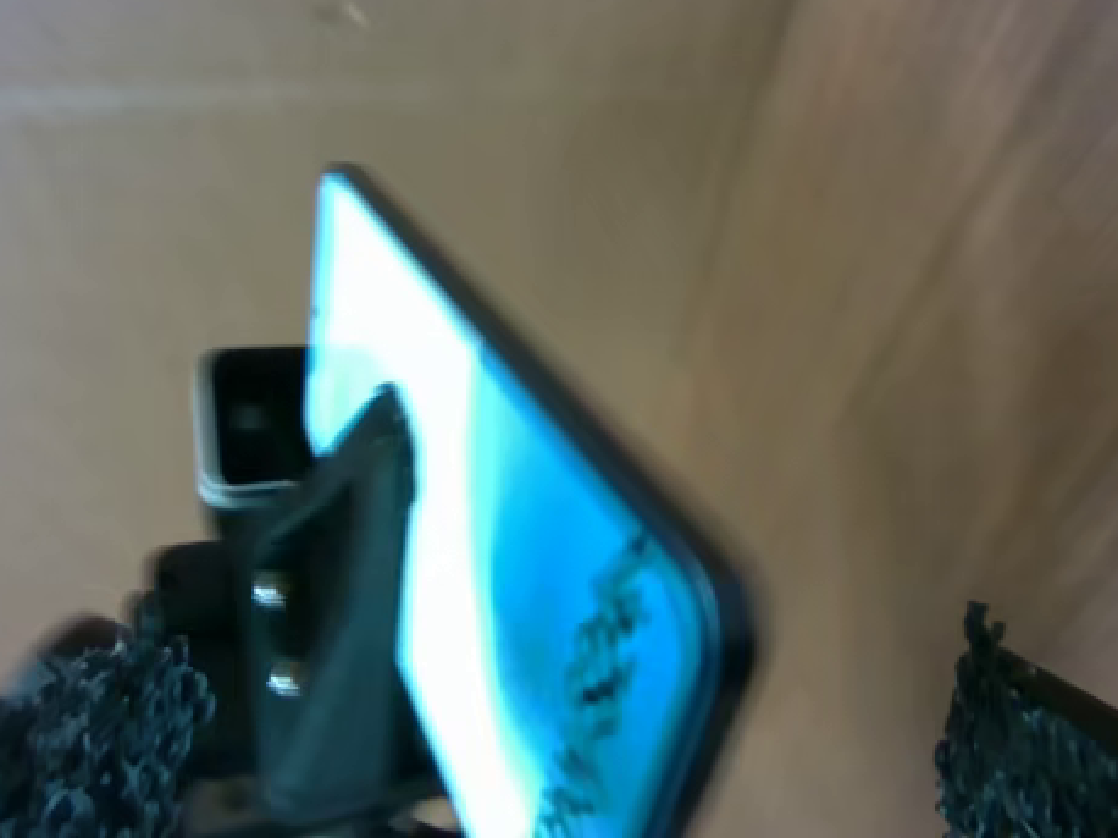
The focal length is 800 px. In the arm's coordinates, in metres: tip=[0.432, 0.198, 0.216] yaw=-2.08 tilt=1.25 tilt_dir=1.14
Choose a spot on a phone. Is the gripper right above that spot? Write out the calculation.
Phone: at (574, 616)
Going straight down, the gripper lands at: (574, 686)
Gap right in the picture: about -0.003 m
Gap up in the picture: about 0.009 m
Picture right, in the arm's axes = (cos(yaw), sin(yaw)) = (cos(-2.08), sin(-2.08)) = (-0.487, -0.873)
Picture up, in the arm's axes = (-sin(yaw), cos(yaw)) = (0.873, -0.487)
Move = gap right * picture right + gap up * picture up = -0.003 * (-0.487, -0.873) + 0.009 * (0.873, -0.487) = (0.009, -0.002) m
Target = tip + move = (0.432, 0.198) + (0.009, -0.002) = (0.441, 0.196) m
Length of the move = sqrt(0.009^2 + (-0.002)^2) = 0.009 m
Lined up (within 0.02 m)? 0.009 < 0.02, so yes
